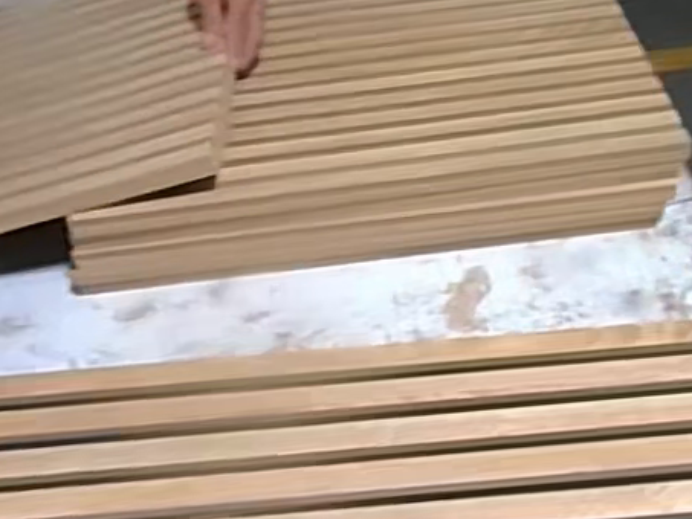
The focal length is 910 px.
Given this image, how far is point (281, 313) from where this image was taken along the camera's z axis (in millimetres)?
898

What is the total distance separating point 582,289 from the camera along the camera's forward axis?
85.5 cm

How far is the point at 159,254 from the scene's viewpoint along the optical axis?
2.928ft

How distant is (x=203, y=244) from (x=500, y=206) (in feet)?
0.948

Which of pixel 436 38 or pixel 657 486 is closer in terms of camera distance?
pixel 657 486

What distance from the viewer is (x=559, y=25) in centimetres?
95.7

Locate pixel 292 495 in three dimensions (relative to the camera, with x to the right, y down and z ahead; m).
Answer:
(-0.032, 0.145, 0.577)

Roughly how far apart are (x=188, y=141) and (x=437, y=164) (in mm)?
237

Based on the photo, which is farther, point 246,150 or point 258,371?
point 246,150

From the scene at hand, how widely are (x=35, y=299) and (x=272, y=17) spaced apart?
39.3 cm

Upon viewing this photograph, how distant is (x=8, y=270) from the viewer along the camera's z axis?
3.182 feet

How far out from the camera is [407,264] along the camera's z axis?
0.910 m

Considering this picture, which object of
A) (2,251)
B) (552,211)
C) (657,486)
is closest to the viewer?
(657,486)

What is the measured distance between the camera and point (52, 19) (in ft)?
3.928

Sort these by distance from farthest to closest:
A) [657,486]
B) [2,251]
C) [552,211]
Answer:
[2,251]
[552,211]
[657,486]

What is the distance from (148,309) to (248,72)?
0.873ft

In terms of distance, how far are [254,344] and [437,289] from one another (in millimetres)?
181

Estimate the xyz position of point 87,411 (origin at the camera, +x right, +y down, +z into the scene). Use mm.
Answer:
(-175, 103, 652)

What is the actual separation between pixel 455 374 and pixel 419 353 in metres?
0.032

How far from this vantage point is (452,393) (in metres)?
0.612

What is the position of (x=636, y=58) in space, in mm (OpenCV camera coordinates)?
(299, -207, 903)

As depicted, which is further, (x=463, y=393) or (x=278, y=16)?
(x=278, y=16)

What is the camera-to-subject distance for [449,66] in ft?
3.049
